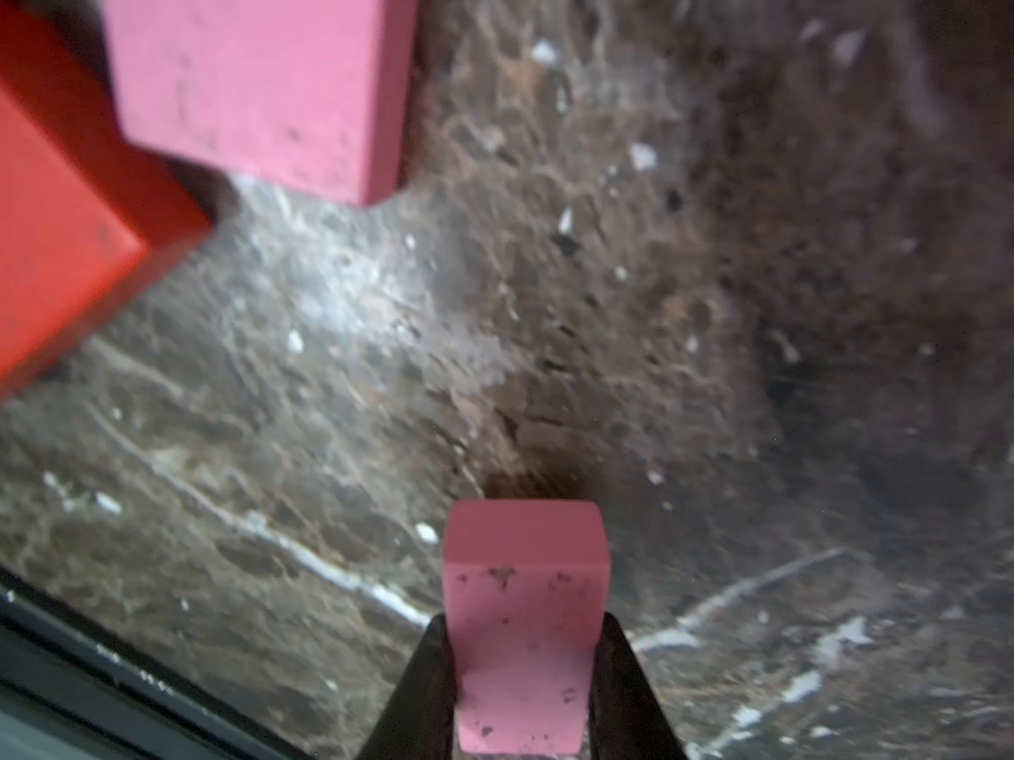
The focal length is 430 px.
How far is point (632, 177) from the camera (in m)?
0.07
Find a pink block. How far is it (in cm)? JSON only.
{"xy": [524, 558], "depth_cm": 7.3}
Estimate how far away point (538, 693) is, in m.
0.09
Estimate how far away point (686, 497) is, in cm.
9.4
